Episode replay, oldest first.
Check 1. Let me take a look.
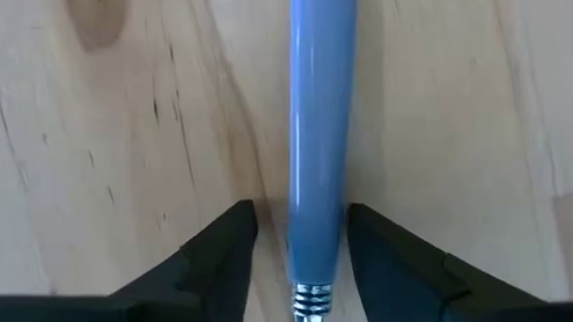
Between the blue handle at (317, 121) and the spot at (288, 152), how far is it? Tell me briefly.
Just about 0.020 m.
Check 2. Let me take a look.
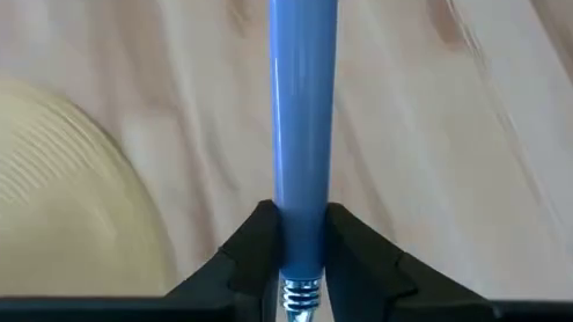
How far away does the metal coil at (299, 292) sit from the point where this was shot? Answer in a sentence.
Its depth is about 0.104 m.
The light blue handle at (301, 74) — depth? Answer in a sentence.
The light blue handle at (301, 74) sits about 0.089 m away.
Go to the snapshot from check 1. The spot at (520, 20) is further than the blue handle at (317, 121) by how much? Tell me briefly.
Approximately 0.023 m.
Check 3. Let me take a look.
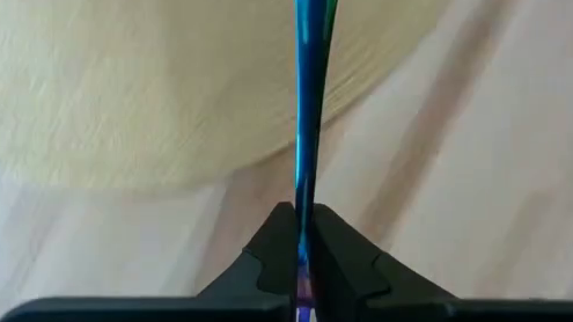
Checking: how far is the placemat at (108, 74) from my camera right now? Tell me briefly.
0.200 m.
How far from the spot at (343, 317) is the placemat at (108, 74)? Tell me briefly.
Roughly 0.186 m in a straight line.
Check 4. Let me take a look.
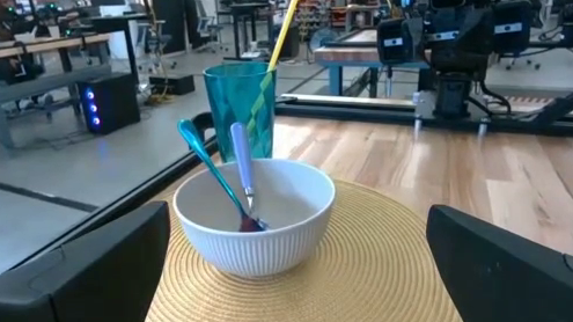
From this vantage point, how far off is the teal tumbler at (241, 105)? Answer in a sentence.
It's about 0.465 m away.
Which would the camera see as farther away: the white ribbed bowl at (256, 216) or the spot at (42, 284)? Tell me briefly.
Looks like the white ribbed bowl at (256, 216).
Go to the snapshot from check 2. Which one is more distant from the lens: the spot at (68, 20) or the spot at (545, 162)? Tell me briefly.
the spot at (68, 20)
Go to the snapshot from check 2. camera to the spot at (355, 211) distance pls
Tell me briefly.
Somewhere near 0.242 m.
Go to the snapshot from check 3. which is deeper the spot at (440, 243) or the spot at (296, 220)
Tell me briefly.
Looks like the spot at (440, 243).
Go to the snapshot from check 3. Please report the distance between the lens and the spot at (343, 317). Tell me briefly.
0.069 m from the camera.
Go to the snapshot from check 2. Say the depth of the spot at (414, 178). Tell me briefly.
0.242 m, roughly.
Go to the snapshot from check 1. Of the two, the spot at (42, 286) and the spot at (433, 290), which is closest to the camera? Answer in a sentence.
The spot at (433, 290) is nearer the lens.
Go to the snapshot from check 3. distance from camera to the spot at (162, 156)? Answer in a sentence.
It's about 0.200 m away.
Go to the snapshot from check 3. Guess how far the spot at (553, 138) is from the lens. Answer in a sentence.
The spot at (553, 138) sits about 0.202 m away.
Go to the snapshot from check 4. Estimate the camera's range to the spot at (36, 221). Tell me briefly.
1.990 m.
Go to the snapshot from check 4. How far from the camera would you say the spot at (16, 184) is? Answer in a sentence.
Its depth is about 2.400 m.
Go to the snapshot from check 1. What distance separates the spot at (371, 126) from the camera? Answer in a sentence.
The depth is 0.122 m.
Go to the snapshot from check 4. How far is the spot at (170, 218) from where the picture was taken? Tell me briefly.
Somewhere near 0.477 m.
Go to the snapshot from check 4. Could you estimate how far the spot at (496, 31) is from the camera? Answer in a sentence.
That's 0.498 m.
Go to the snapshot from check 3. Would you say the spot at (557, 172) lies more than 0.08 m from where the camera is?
Yes.
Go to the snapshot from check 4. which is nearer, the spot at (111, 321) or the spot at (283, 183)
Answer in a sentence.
That would be the spot at (111, 321).
